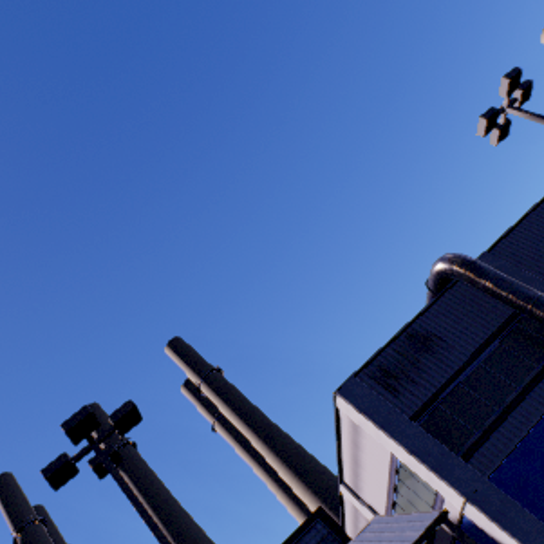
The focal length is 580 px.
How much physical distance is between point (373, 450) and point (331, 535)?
27.3ft

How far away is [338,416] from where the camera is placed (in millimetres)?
23252

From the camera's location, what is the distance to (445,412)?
21.5 metres

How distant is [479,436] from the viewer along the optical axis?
2073 centimetres

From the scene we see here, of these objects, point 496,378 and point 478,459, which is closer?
point 478,459

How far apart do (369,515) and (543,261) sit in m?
13.0

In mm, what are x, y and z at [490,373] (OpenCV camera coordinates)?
(7306, 3398, 22305)

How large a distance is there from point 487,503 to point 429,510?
410 centimetres

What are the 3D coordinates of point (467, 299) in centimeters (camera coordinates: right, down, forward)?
(720, 91, 2426)

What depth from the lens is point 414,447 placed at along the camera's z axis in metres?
20.4

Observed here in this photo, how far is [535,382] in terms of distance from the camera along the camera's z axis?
21.9m

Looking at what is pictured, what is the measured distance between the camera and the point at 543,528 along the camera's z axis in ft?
61.4

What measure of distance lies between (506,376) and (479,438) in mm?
2683

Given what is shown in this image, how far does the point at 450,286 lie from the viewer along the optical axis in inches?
966

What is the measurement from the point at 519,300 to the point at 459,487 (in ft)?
23.3

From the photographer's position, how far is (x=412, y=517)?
2223 cm

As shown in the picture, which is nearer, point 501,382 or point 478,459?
point 478,459

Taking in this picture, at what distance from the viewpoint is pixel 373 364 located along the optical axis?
22.7 m

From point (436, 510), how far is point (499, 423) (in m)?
3.56

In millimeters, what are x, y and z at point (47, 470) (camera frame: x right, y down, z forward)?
(-4810, 4201, 11959)
